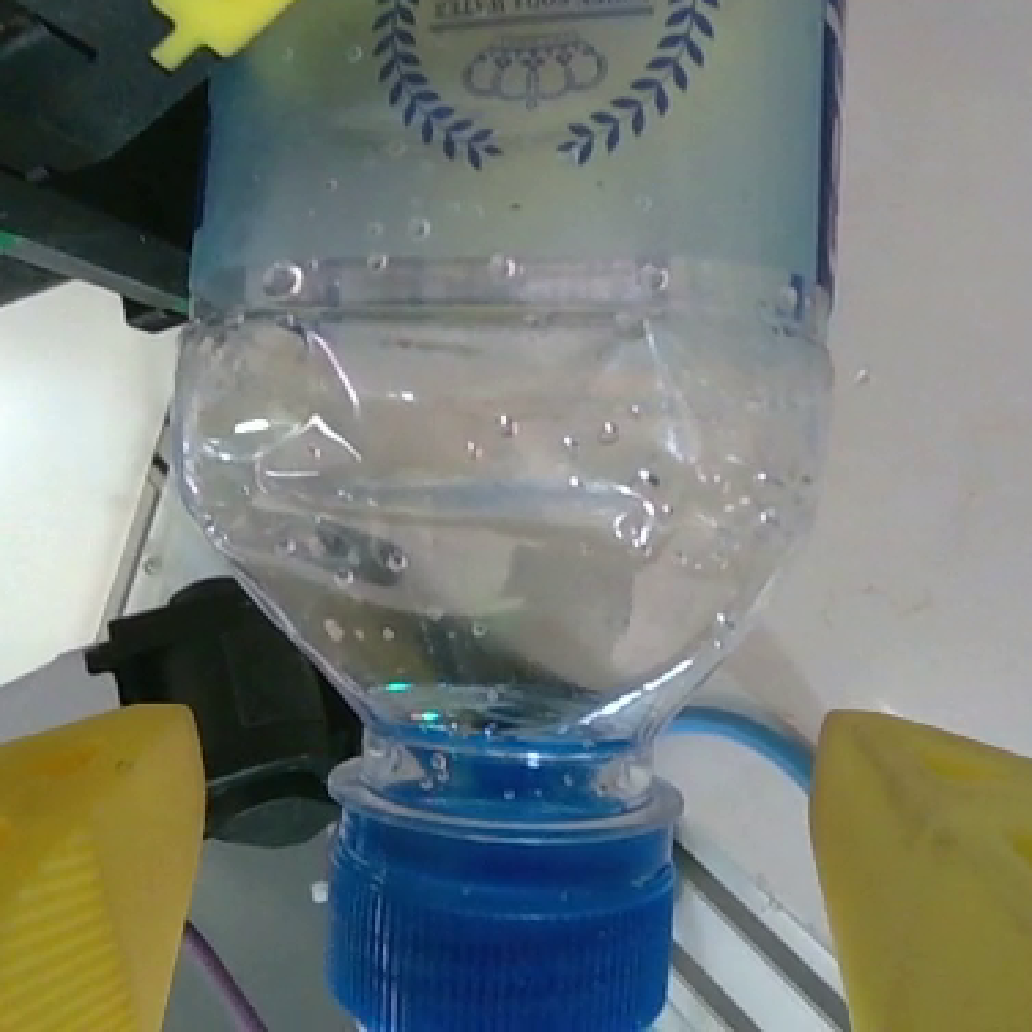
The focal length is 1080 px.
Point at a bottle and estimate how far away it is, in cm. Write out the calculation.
Position in the image: (507, 376)
Opposite edges: (185, 361), (828, 381)
Span in pixels = √((828 - 185)² + (381 - 361)²) = 643 px
Actual span ≈ 5.8 cm
Distance = focal length · actual span / span in pixels = 1080 · 5.8 / 643 = 9.7 cm
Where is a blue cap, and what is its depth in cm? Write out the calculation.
Position in the image: (472, 929)
Opposite edges: (333, 918), (672, 932)
Span in pixels = √((672 - 333)² + (932 - 918)²) = 339 px
Actual span ≈ 2.9 cm
Distance = focal length · actual span / span in pixels = 1080 · 2.9 / 339 = 9.2 cm
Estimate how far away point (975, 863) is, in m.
0.066
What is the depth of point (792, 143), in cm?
9.1
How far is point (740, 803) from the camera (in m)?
0.357
